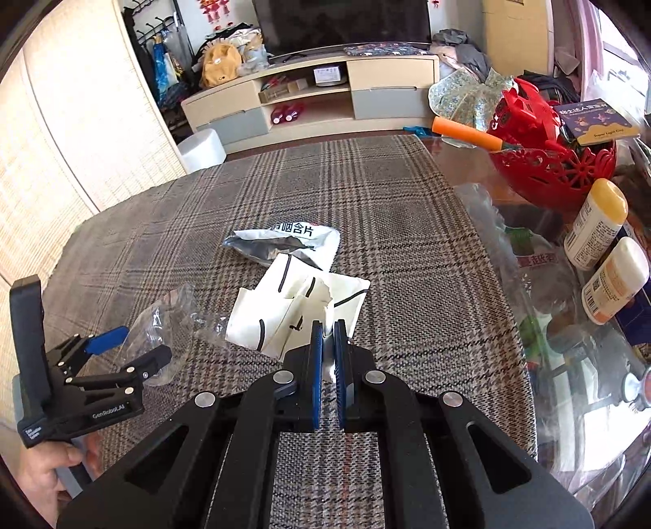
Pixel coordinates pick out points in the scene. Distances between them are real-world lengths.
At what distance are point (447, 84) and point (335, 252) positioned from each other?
1.39 m

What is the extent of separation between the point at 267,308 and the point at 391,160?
0.29 meters

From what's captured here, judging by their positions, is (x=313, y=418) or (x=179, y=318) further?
(x=179, y=318)

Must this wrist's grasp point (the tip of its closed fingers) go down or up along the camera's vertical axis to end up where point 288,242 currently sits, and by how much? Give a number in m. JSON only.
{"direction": "up", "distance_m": 0.057}

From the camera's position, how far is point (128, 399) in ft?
0.34

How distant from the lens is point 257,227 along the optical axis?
28.4cm

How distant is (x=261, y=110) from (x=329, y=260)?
1.35m

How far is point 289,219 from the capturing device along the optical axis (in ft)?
0.92

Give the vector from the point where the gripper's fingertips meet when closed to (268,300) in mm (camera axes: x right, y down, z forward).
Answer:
(-31, -19, 0)

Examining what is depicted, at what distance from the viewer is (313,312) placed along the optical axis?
12.3cm

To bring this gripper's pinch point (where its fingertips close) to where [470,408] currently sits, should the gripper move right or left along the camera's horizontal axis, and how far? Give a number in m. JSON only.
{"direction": "right", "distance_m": 0.042}

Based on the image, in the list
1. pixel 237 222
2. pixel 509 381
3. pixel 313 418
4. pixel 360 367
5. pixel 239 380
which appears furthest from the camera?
pixel 237 222

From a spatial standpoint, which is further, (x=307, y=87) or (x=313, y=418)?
(x=307, y=87)

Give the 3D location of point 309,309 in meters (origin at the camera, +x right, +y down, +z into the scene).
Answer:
(-0.008, 0.021, 0.124)

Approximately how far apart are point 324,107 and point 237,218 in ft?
4.63

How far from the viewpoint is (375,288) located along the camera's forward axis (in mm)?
207

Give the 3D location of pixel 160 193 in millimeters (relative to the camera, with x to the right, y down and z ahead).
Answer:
(-340, -153, 419)

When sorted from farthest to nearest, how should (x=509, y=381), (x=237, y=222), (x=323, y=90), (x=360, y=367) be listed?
(x=323, y=90), (x=237, y=222), (x=509, y=381), (x=360, y=367)

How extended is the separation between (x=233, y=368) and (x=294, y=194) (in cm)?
21.9

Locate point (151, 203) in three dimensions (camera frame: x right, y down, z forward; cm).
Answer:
(-35.0, -13.0, 40.5)

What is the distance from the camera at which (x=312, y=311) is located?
12.3cm

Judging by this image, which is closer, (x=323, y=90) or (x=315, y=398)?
(x=315, y=398)

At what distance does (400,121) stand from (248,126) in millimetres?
866

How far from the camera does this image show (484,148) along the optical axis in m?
0.23

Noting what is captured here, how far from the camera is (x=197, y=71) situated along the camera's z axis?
106.7 centimetres

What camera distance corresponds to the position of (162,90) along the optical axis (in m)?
1.20

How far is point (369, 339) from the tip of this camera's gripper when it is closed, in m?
0.06
